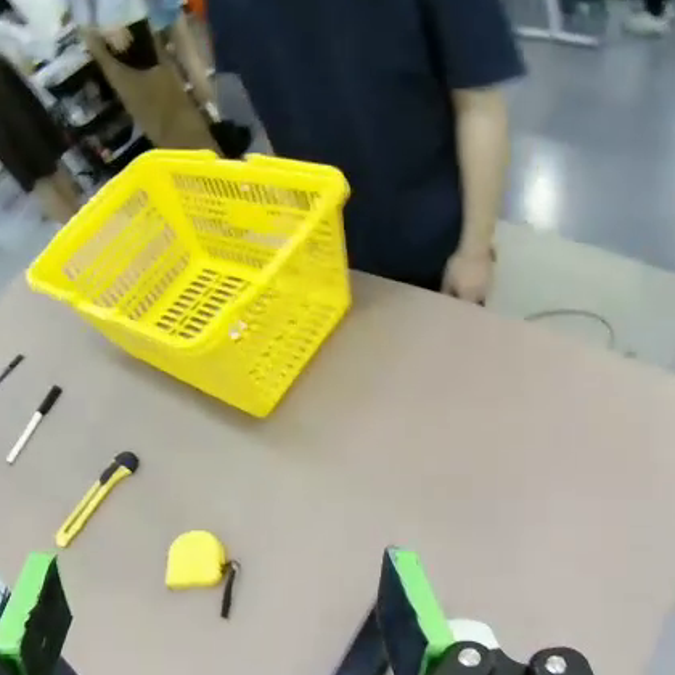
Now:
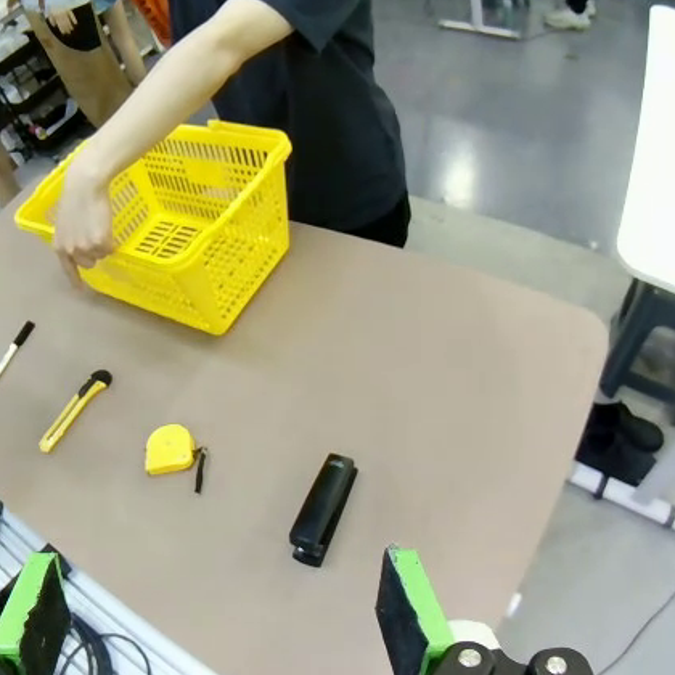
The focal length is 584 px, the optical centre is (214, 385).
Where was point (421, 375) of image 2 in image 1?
[506, 479]
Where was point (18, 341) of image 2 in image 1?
[43, 409]
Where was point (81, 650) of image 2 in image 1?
out of view
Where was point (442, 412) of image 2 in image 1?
[529, 531]
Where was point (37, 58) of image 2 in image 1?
[96, 78]
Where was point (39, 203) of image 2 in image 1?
[55, 258]
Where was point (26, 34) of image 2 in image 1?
[87, 53]
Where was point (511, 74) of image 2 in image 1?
[593, 84]
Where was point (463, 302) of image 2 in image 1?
[560, 381]
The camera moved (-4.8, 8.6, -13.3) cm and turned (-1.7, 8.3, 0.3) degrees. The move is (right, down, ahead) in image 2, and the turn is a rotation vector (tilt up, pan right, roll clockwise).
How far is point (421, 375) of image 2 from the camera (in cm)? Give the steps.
Match in image 1: (506, 479)
Lens distortion: too large to triangulate
Depth ≈ 67.4 cm
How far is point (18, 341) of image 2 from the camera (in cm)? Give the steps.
Match in image 1: (43, 409)
Lens distortion: too large to triangulate
Depth ≈ 93.1 cm
